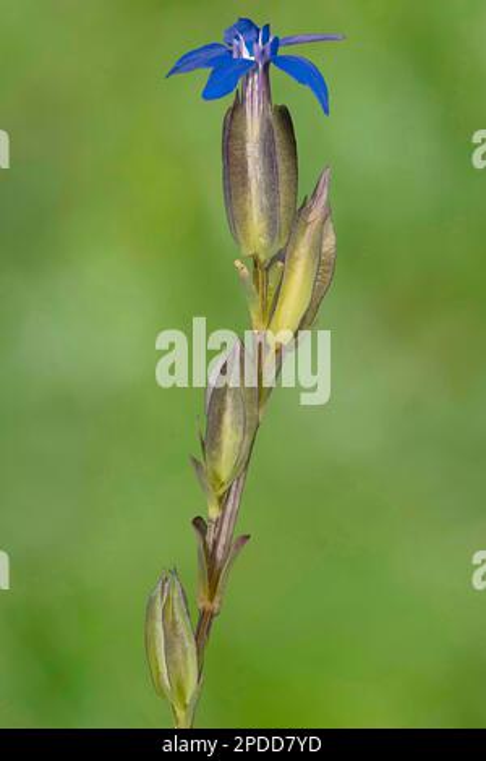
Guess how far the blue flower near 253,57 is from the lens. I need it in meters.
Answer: 0.213m
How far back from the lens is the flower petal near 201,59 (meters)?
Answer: 0.212m
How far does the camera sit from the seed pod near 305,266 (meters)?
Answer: 0.209m
